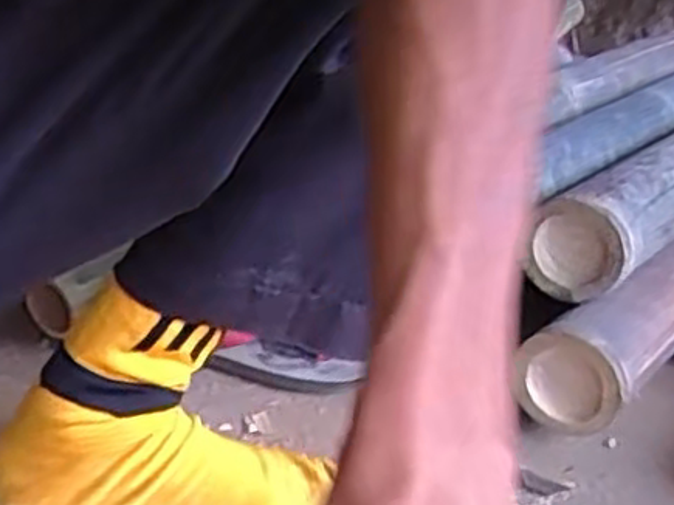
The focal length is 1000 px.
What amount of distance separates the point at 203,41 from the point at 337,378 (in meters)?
0.353

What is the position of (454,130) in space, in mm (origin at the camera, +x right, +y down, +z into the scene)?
(35, -36, 293)

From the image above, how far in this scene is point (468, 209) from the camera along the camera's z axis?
0.939ft

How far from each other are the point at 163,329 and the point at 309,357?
0.736 feet

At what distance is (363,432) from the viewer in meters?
0.259

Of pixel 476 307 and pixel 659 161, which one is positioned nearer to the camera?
pixel 476 307

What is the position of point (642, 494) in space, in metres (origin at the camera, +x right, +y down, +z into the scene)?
(0.209, 0.167, 0.667)

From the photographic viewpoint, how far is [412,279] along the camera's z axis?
273mm

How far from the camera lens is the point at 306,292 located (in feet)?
1.765

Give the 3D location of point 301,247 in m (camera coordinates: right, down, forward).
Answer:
(-0.018, -0.003, 0.520)

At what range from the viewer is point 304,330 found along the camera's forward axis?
55.4cm

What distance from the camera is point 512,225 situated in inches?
11.63

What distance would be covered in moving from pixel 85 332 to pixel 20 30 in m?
0.173

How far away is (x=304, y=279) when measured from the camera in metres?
0.535

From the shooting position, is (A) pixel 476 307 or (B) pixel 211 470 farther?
(B) pixel 211 470

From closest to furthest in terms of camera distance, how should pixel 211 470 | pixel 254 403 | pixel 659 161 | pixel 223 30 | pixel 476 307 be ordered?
pixel 476 307 < pixel 223 30 < pixel 211 470 < pixel 254 403 < pixel 659 161

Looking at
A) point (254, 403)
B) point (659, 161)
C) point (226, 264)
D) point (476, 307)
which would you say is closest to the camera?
point (476, 307)

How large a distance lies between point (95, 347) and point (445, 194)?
1.020ft

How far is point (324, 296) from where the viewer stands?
54.0 cm

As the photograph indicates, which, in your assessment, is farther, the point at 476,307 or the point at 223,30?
the point at 223,30

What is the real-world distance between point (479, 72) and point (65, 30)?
0.213 m

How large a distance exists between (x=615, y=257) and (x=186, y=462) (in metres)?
0.325

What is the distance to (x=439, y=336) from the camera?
0.268 meters
